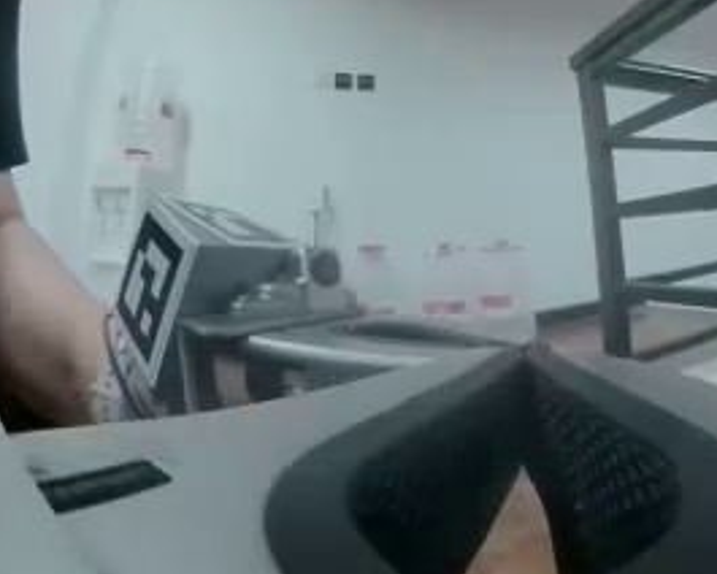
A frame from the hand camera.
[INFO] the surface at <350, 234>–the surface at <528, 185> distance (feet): 3.7
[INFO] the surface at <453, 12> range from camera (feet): 7.2
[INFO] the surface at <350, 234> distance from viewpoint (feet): 7.9
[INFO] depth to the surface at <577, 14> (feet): 7.1
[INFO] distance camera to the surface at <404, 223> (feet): 7.8
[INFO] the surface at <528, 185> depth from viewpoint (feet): 7.6
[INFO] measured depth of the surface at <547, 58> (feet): 7.3
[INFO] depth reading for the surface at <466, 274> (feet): 7.5
